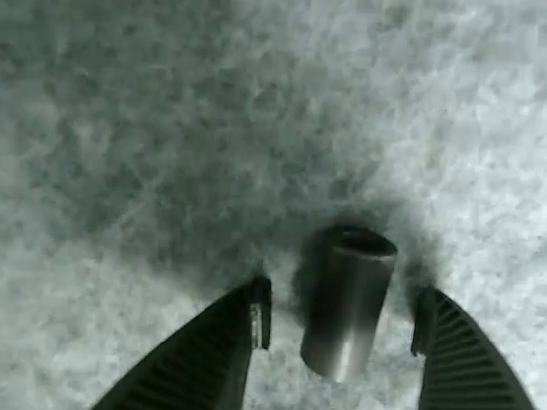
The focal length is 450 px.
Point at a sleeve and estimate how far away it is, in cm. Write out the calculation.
Position in the image: (346, 302)
Edge pixels: (327, 377), (364, 229)
Size in pixels = √((364 - 327)² + (377 - 229)²) = 153 px
Actual size ≈ 3.6 cm
Depth = focal length · actual size / size in pixels = 450 · 3.6 / 153 = 10.6 cm
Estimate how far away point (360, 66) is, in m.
0.095
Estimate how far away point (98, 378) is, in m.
0.128
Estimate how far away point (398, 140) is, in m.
0.100
